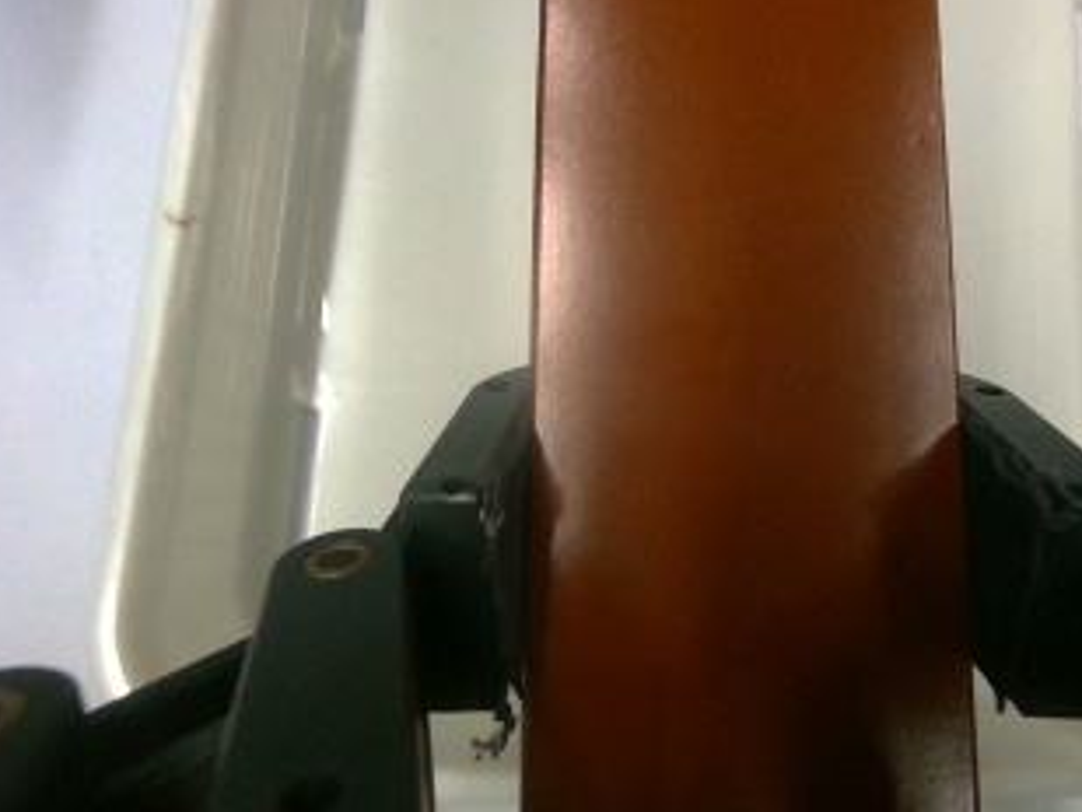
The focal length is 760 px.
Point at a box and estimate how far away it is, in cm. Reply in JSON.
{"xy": [740, 323], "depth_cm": 7.8}
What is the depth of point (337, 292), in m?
0.16
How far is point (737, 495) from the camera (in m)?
0.08
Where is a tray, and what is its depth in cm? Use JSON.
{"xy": [267, 323], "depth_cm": 14.8}
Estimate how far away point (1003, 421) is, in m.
0.08
